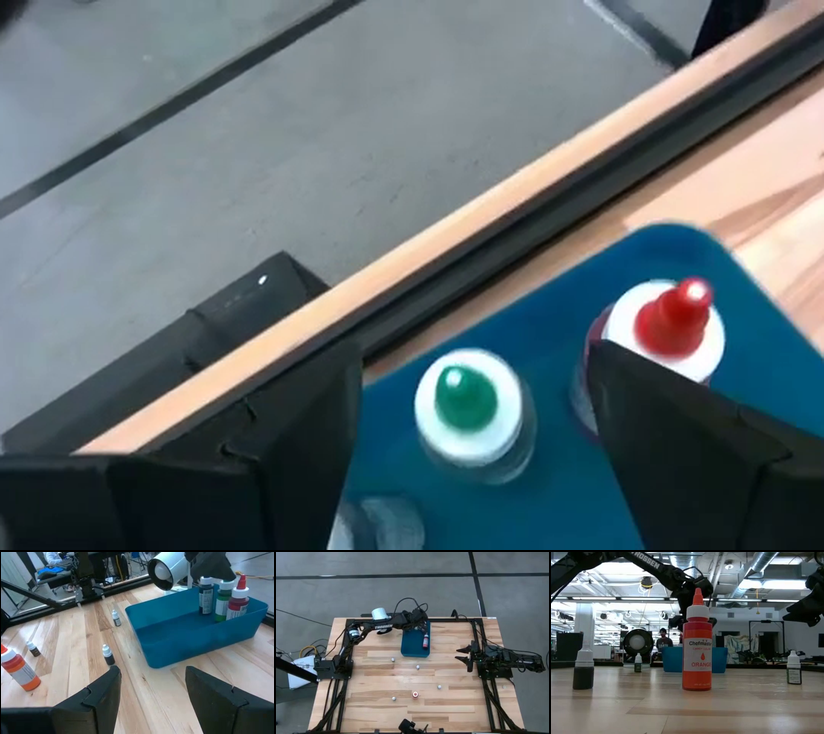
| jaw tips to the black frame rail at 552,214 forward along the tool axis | 127 millimetres |
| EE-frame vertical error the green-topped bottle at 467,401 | 8 millimetres down |
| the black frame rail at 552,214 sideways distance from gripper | 43 millimetres right |
